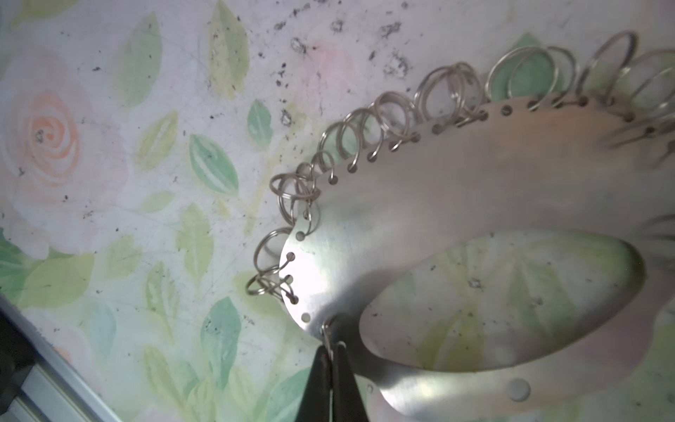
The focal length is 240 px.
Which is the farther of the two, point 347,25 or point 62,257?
point 62,257

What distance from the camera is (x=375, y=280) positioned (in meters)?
0.110

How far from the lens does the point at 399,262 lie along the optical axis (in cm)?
10.9

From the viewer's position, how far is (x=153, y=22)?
0.125 m

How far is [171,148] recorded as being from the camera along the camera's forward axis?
128mm

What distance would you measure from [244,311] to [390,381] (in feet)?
0.266

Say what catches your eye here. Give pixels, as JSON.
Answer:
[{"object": "key ring", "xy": [413, 127]}]

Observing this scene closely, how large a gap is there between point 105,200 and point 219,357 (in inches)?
4.18

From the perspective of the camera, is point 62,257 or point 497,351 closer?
point 497,351

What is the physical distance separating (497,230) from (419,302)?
0.150ft

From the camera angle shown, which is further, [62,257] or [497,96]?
[62,257]

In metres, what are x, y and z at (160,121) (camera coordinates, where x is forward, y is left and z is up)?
(0.128, 0.093, 0.050)

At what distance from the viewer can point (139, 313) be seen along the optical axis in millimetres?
137

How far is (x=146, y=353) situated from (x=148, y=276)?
0.143 ft

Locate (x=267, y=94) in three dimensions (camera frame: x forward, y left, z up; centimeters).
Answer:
(11.8, 3.2, 5.9)

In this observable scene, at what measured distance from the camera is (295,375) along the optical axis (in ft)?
0.410

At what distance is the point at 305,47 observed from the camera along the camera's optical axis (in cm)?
11.4

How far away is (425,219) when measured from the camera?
10.5 centimetres
